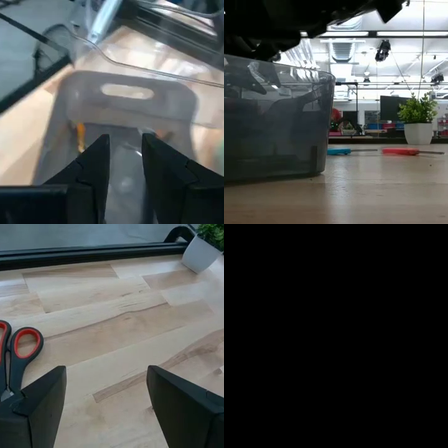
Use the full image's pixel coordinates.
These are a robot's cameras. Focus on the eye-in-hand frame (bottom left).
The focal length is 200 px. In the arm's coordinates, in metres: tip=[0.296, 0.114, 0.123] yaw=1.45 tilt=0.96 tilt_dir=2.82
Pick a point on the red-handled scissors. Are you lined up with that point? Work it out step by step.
Red-handled scissors: at (17, 366)
Going straight down, the gripper lands at: (64, 422)
Offset right in the picture ≈ -0.061 m
Offset up in the picture ≈ 0.055 m
Picture right, in the arm's axes = (cos(yaw), sin(yaw)) = (cos(1.45), sin(1.45)) = (0.121, 0.993)
Picture up, in the arm's axes = (-sin(yaw), cos(yaw)) = (-0.993, 0.121)
Move = offset right × picture right + offset up × picture up = -0.061 × (0.121, 0.993) + 0.055 × (-0.993, 0.121) = (-0.062, -0.054) m
Target = tip + move = (0.296, 0.114) + (-0.062, -0.054) = (0.234, 0.060) m
Length of the move = √((-0.062)² + (-0.054)²) = 0.082 m
Lined up (within 0.02 m)? 0.082 ≥ 0.02, so no
